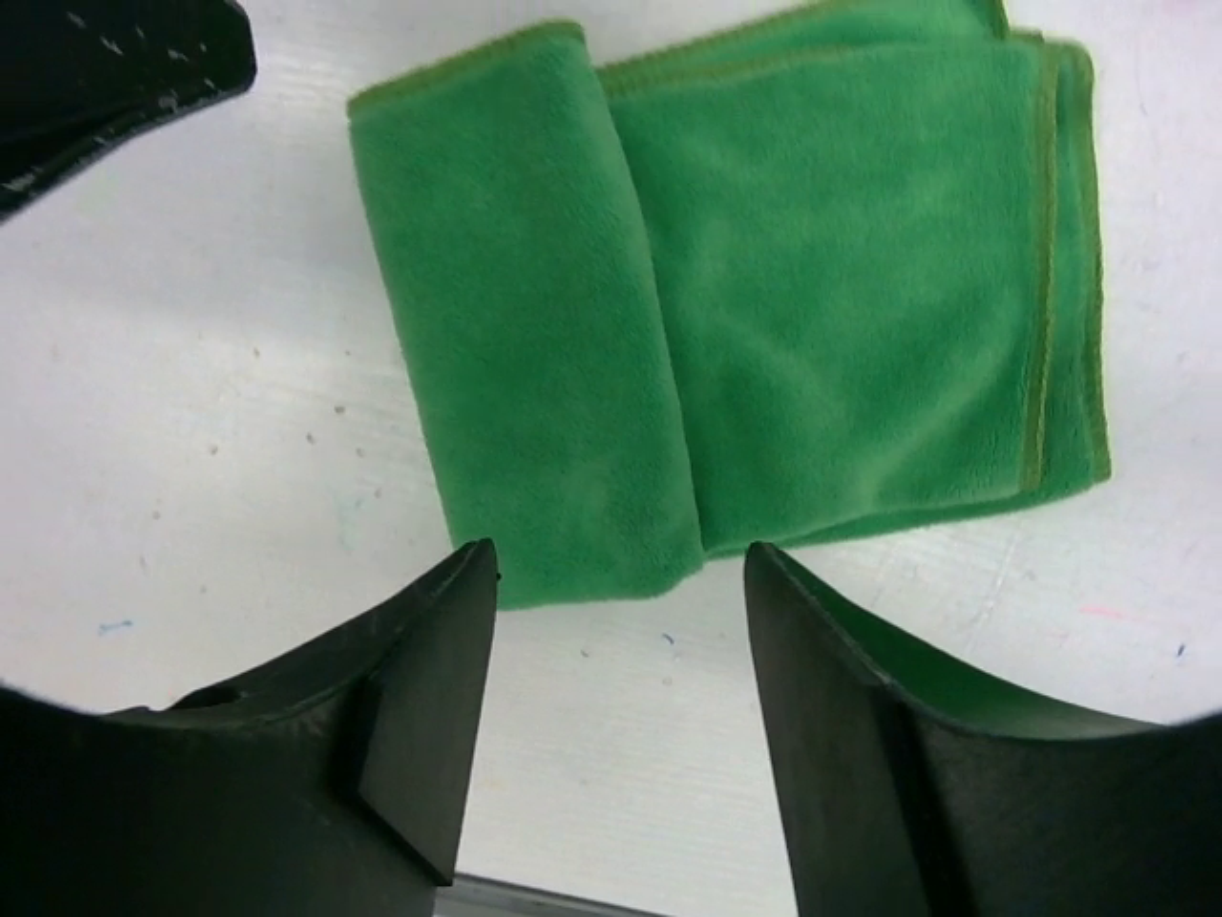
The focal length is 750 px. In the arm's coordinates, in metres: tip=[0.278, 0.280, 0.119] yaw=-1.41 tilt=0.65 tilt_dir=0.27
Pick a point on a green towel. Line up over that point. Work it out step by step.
Green towel: pixel (745, 291)
Spot straight below the gripper: (641, 479)
Error right in the picture ≈ 0.029 m
Error up in the picture ≈ 0.052 m
Picture right, in the arm's axes = (cos(yaw), sin(yaw)) = (cos(-1.41), sin(-1.41)) = (0.160, -0.987)
Picture up, in the arm's axes = (-sin(yaw), cos(yaw)) = (0.987, 0.160)
Move = error right × picture right + error up × picture up = 0.029 × (0.160, -0.987) + 0.052 × (0.987, 0.160) = (0.056, -0.020) m
New position = tip + move = (0.278, 0.280) + (0.056, -0.020) = (0.334, 0.260) m
Length of the move = √(0.056² + (-0.020)²) = 0.059 m
Already lined up (within 0.02 m)? 0.059 ≥ 0.02, so no
